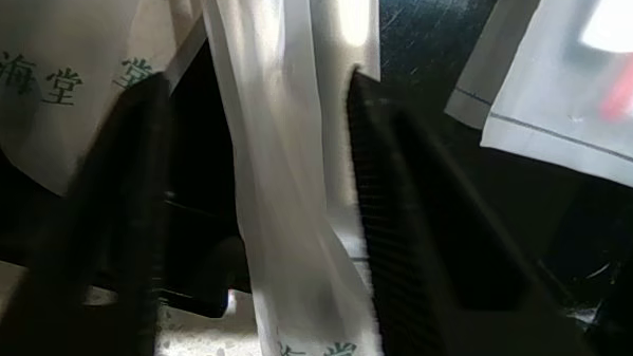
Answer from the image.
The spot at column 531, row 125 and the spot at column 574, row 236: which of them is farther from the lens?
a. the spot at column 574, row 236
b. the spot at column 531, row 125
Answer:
a. the spot at column 574, row 236
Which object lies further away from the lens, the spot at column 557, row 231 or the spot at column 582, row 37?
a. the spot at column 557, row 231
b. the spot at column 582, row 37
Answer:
a. the spot at column 557, row 231
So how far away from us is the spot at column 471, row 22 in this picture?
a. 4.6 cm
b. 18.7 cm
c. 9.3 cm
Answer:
b. 18.7 cm
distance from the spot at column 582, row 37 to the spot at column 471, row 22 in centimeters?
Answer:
2.6 cm
